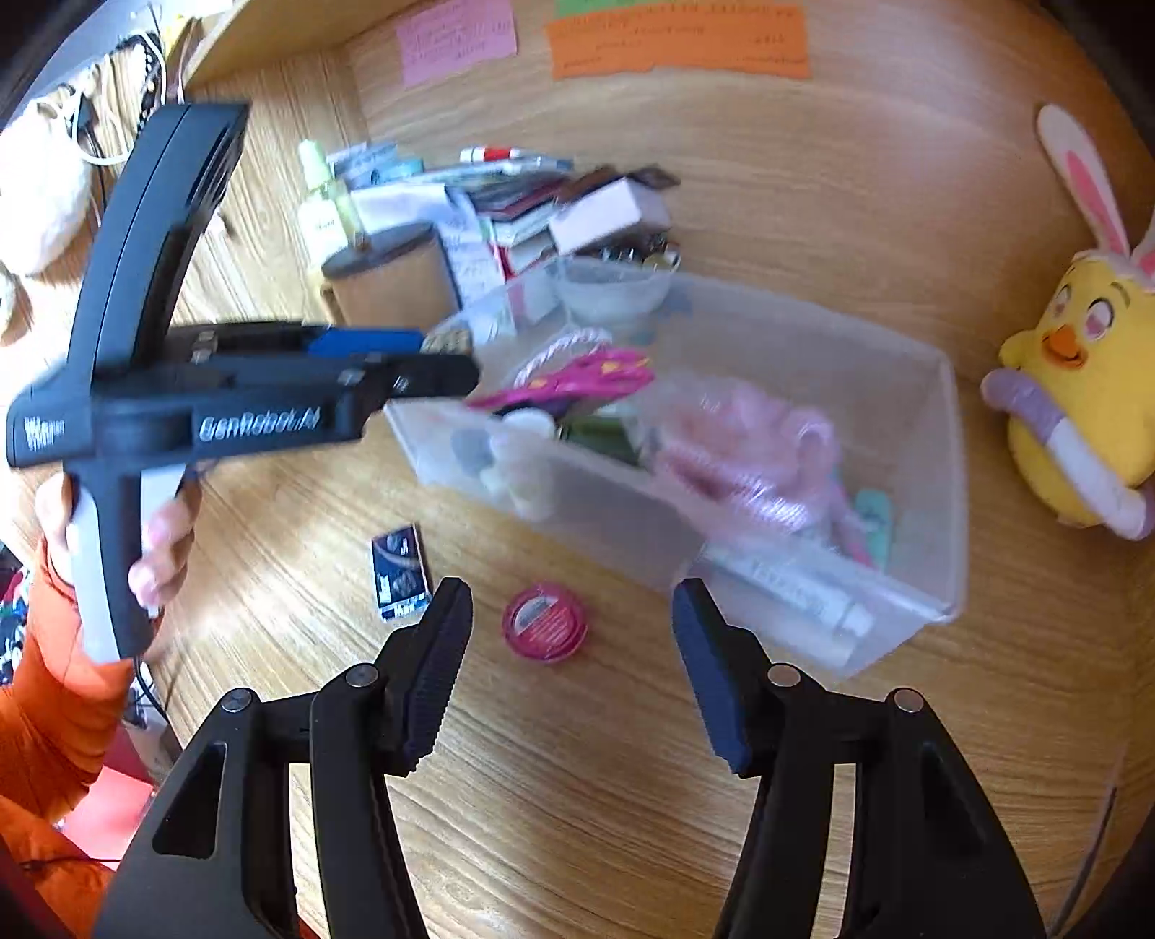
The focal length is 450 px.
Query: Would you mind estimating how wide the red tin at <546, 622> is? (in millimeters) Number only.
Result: 36
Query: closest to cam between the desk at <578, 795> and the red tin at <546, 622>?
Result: desk
